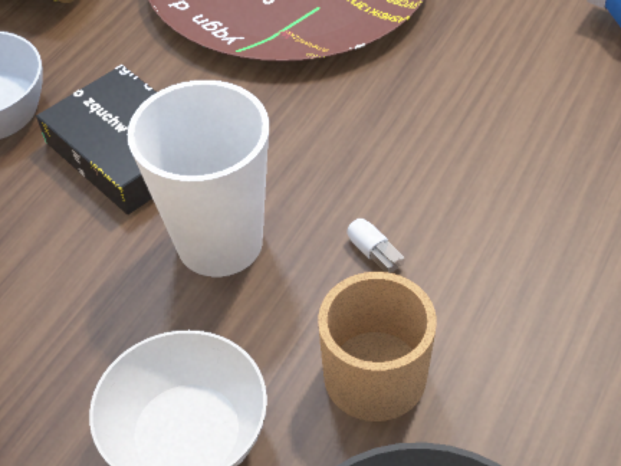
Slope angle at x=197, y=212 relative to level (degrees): 83
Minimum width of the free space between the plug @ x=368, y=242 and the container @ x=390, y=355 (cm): 3
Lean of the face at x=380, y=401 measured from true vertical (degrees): 2
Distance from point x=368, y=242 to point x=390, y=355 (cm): 7
